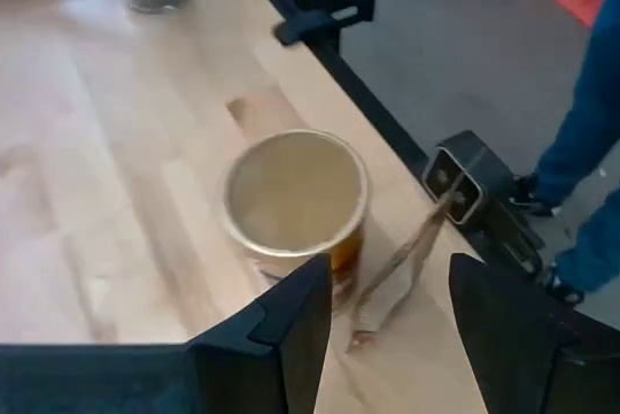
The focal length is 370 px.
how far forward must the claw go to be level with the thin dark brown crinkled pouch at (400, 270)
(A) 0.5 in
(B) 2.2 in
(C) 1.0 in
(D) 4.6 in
D
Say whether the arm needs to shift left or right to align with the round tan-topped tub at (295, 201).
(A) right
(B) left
B
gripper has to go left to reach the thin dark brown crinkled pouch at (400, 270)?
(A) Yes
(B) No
B
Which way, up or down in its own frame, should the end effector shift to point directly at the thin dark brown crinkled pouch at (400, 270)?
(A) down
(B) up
A
